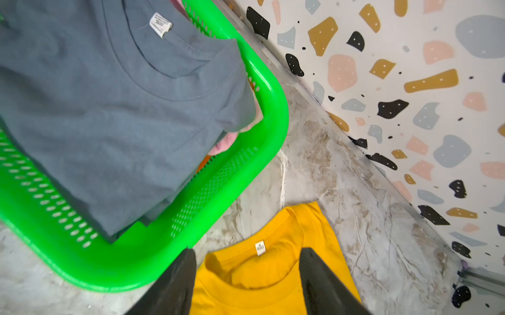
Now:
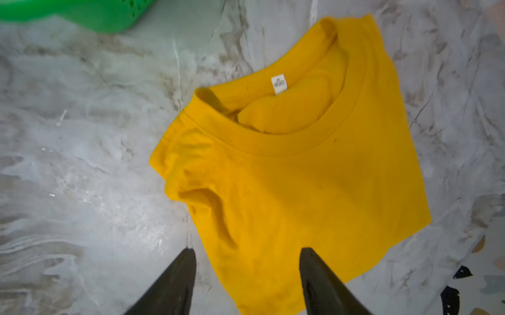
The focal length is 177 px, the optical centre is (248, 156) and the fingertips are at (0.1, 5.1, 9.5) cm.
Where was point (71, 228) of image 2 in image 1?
out of view
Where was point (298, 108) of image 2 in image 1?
[272, 268]
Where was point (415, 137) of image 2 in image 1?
[358, 277]
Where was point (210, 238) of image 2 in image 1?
out of view
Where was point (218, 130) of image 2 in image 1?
[217, 293]
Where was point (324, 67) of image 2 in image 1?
[289, 236]
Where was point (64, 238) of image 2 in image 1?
out of view
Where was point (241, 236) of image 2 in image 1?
out of view
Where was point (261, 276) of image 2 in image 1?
out of view
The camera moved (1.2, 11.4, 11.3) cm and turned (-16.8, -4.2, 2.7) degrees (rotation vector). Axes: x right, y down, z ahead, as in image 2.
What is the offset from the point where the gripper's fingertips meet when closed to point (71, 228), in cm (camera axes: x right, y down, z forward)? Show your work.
Same point in image 1: out of view, so can't triangulate
Depth by eye ≈ 16.8 cm
Right of the camera ≈ -16.9 cm
Down from the camera ≈ 6.4 cm
From the fingertips = (right, down, depth) − fingertips = (-16.9, 6.4, 16.8) − (0.1, 5.1, 9.5) = (-17.0, 1.3, 7.3) cm
Between the fingers? no
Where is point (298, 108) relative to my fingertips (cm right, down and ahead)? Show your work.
Same point in image 1: (272, 268)
Lens distortion: small, but non-square pixels can throw off triangulation
Depth by eye ≈ 17.5 cm
Right of the camera ≈ 4.9 cm
Down from the camera ≈ -4.5 cm
From the fingertips = (right, down, depth) − fingertips = (4.9, -4.5, 17.5) − (0.1, 5.1, 9.5) = (4.8, -9.6, 8.0) cm
Between the fingers? no
